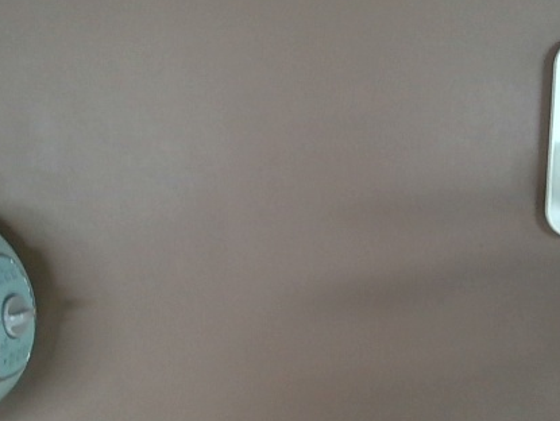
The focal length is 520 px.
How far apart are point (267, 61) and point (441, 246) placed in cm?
28.0

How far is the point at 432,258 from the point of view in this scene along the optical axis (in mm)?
589

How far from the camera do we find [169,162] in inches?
22.56

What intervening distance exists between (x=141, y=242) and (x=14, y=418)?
0.252 m

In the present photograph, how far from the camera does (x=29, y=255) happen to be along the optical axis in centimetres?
57.3

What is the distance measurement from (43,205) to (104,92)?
13.8 centimetres

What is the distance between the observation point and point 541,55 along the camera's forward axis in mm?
581

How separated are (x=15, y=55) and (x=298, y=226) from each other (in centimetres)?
34.3

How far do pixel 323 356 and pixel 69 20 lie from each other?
0.451 m

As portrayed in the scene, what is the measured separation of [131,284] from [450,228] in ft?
1.188

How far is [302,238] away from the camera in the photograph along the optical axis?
1.911 feet

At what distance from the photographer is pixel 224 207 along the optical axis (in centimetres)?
57.8

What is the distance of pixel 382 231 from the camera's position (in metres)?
0.585

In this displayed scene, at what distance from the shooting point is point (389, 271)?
23.14 inches

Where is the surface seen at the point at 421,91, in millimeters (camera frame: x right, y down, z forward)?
(155, -129, 579)

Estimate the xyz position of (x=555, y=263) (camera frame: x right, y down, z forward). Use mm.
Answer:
(321, 62, 594)

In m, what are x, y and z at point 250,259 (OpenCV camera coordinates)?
(-0.033, 0.055, 0.581)

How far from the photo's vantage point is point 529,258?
59.3 cm
